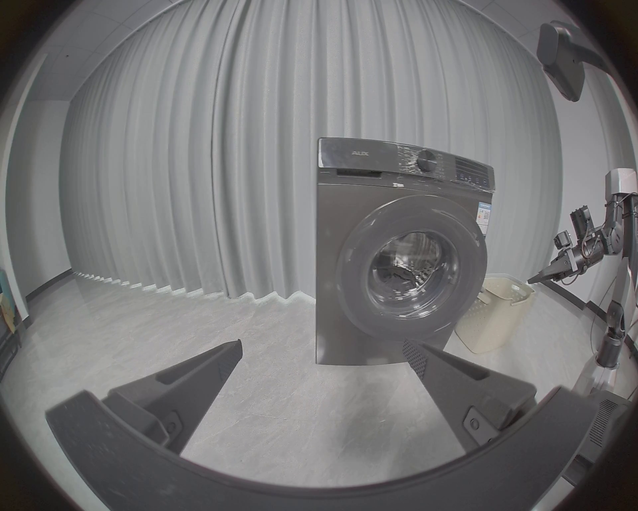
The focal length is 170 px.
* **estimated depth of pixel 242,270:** 114 cm.
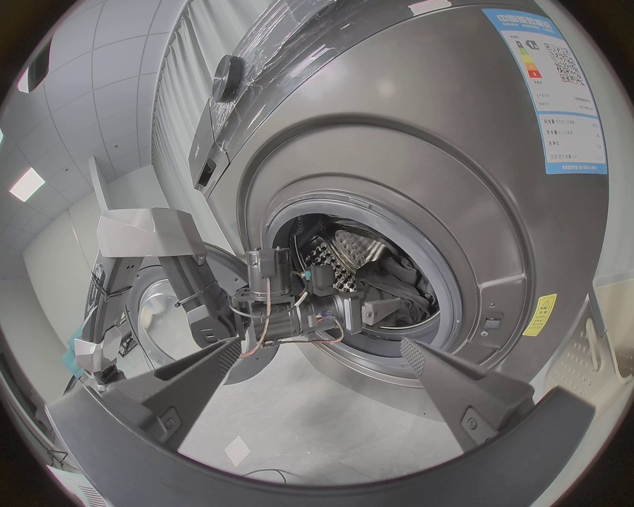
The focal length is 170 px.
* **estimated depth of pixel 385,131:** 10 cm.
